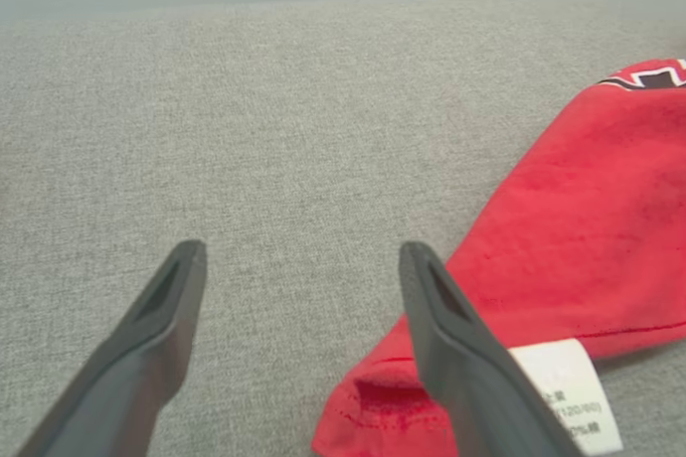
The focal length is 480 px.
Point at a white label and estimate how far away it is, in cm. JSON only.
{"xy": [554, 362], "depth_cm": 13.2}
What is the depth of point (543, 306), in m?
0.149
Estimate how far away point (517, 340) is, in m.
0.141
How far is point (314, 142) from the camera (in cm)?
22.9
